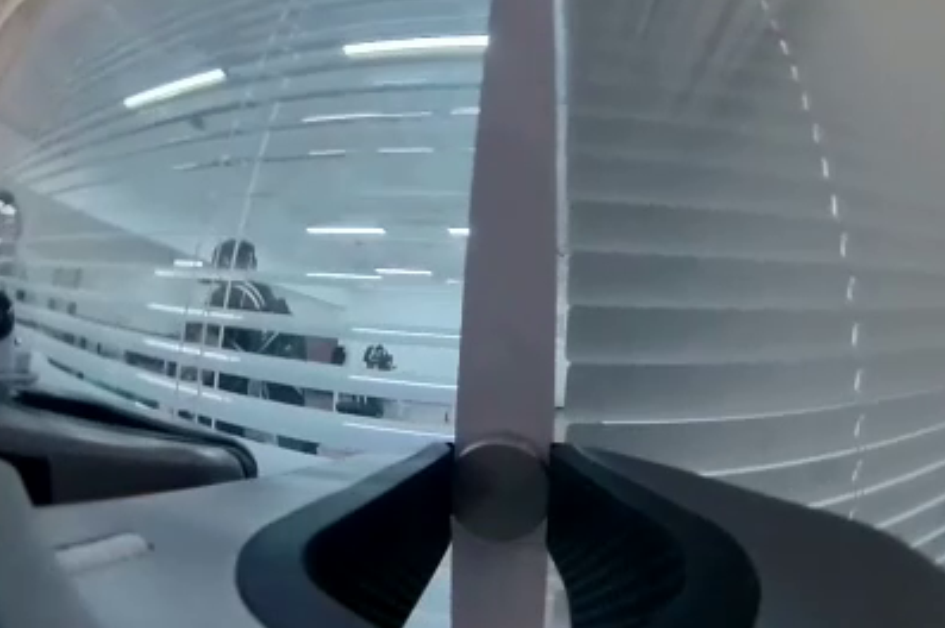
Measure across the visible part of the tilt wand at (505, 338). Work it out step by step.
Real size ≈ 2.9 cm
Endpoints: (460, 337), (555, 341)
Size in the image = √((555 − 460)² + (341 − 337)²) = 95 px
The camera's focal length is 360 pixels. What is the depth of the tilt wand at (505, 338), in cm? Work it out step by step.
Distance from the camera = focal length × real size / size in the image = 360 × 2.9 / 95 = 11.0 cm
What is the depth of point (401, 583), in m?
0.07
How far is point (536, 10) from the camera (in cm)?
12.9
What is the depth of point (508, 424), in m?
0.10
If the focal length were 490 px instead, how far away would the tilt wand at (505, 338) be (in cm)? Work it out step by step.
Distance from the camera = focal length × real size / size in the image = 490 × 2.9 / 95 = 15.0 cm
